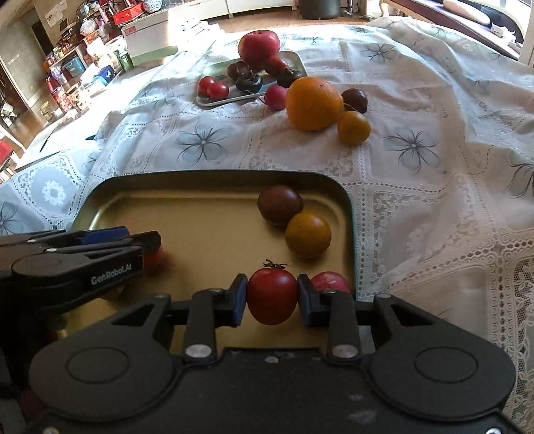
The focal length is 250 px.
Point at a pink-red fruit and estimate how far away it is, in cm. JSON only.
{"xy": [330, 282], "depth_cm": 16.4}
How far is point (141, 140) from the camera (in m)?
0.329
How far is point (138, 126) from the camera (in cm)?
37.3
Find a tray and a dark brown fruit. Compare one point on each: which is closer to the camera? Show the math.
Tray: at (207, 213), depth ≈ 25.1 cm
Dark brown fruit: at (279, 204), depth ≈ 21.4 cm
Compare the depths: 21.4 < 25.1
Answer: dark brown fruit
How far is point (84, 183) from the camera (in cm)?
29.9
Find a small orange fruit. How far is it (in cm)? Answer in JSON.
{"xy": [307, 234], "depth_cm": 19.4}
